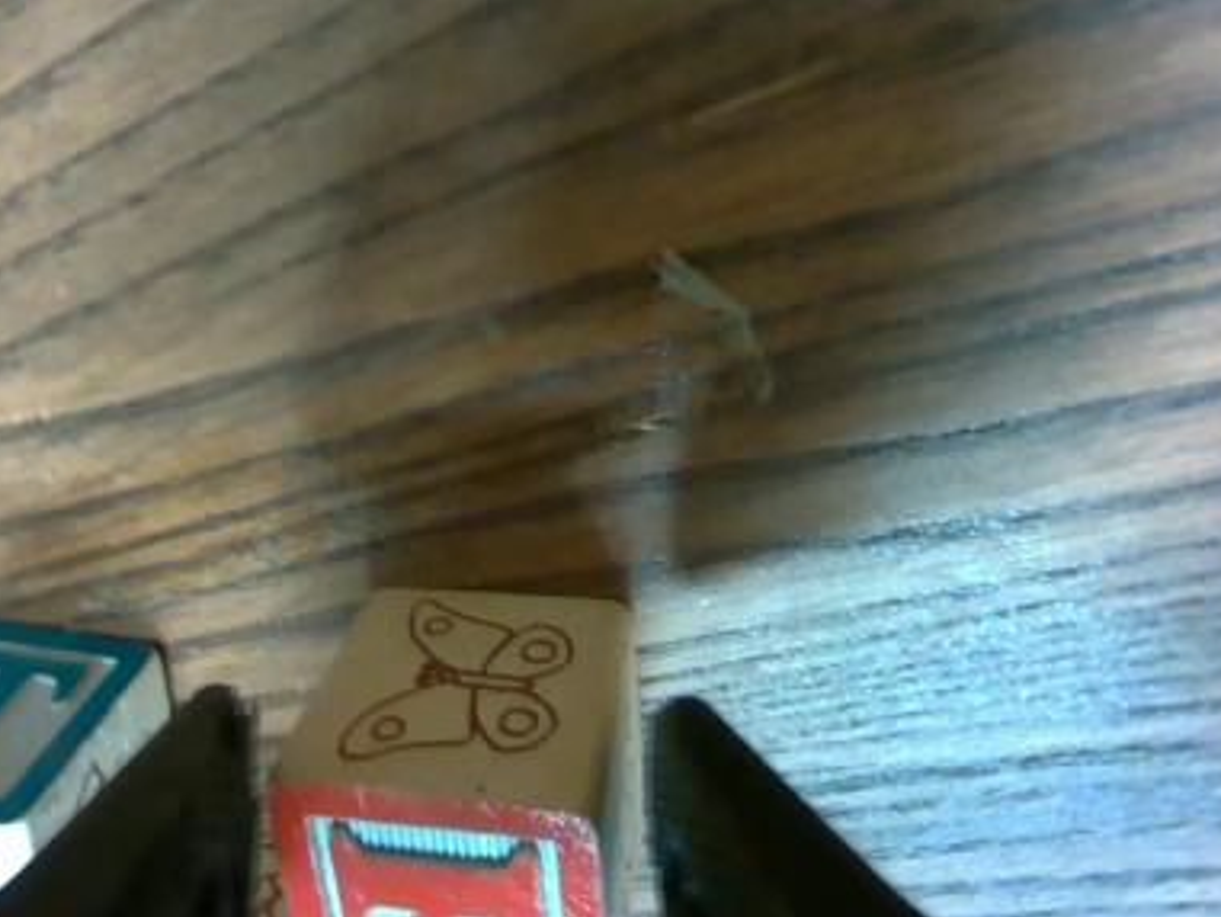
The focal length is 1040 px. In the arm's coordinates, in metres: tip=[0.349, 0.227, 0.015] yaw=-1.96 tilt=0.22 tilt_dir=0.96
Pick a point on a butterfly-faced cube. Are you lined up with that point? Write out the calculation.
Butterfly-faced cube: pixel (456, 806)
Going straight down, the gripper lands at: (476, 746)
Error right in the picture ≈ 0.000 m
Error up in the picture ≈ 0.004 m
Picture right, in the arm's axes = (cos(yaw), sin(yaw)) = (cos(-1.96), sin(-1.96)) = (-0.379, -0.925)
Picture up, in the arm's axes = (-sin(yaw), cos(yaw)) = (0.925, -0.379)
Move = error right × picture right + error up × picture up = 0.000 × (-0.379, -0.925) + 0.004 × (0.925, -0.379) = (0.004, -0.002) m
Target = tip + move = (0.349, 0.227) + (0.004, -0.002) = (0.353, 0.225) m
Length of the move = √(0.004² + (-0.002)²) = 0.004 m
Lined up (within 0.02 m)? 0.004 < 0.02, so yes
